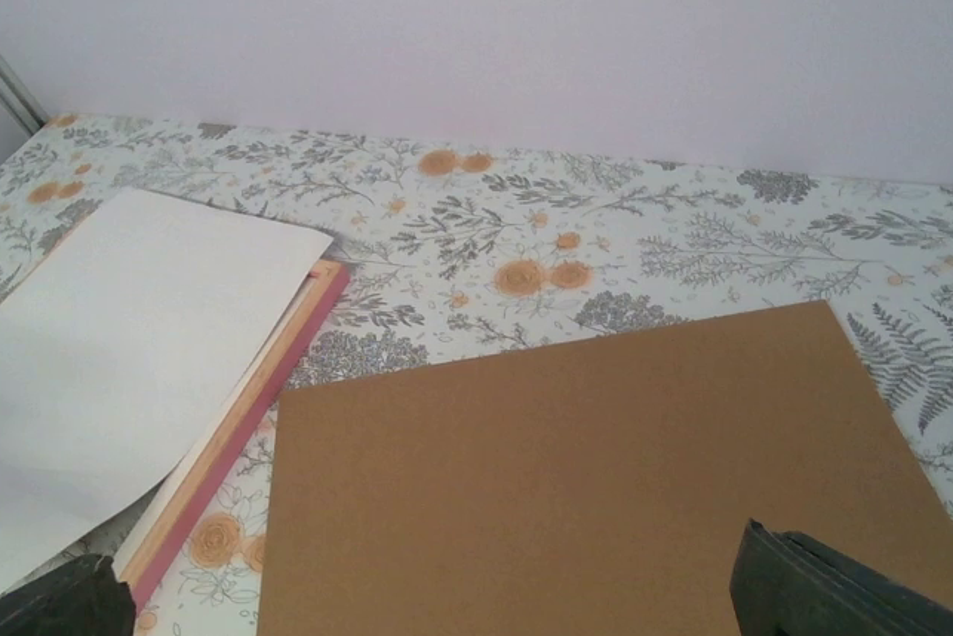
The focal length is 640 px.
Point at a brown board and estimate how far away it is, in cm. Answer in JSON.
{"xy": [519, 492], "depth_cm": 41.1}
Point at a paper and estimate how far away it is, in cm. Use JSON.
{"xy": [34, 433], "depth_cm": 54.0}
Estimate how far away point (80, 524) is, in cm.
46.7
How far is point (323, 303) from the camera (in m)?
0.542
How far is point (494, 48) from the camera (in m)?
0.542
